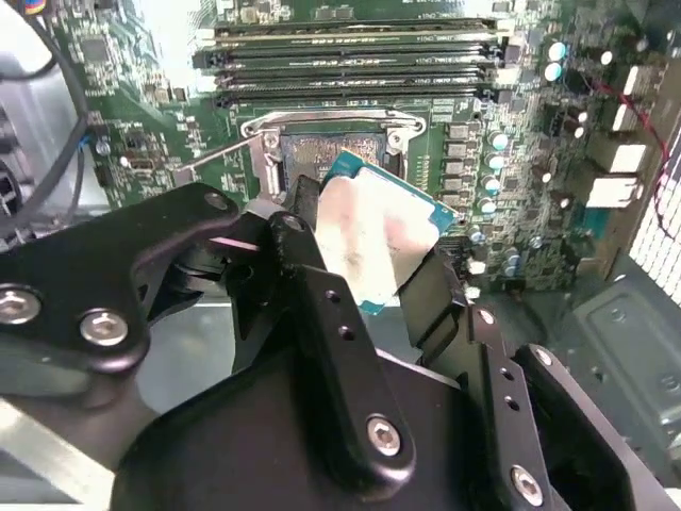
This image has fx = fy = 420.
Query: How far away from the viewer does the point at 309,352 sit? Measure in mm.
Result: I'd estimate 75 mm.
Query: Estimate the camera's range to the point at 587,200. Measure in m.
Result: Roughly 0.227 m.
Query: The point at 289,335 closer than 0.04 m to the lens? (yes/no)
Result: No
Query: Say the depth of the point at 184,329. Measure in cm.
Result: Roughly 28.1 cm from the viewpoint.
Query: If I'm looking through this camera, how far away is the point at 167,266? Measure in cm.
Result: Approximately 8.9 cm.
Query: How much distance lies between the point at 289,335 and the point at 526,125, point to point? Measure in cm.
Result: Roughly 20.6 cm.
